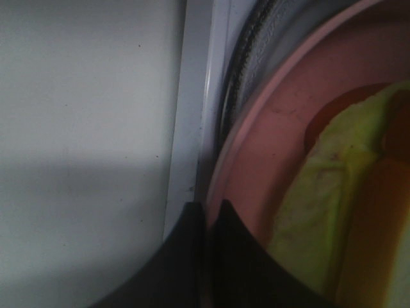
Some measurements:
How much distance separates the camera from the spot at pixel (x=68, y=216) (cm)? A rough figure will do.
16 centimetres

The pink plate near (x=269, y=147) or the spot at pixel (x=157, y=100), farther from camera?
the spot at pixel (x=157, y=100)

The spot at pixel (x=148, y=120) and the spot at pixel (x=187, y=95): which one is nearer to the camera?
the spot at pixel (x=187, y=95)

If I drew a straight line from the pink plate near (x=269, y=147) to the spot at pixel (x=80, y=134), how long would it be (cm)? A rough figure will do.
9 centimetres

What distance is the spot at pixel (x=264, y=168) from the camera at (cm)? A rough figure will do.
13 centimetres

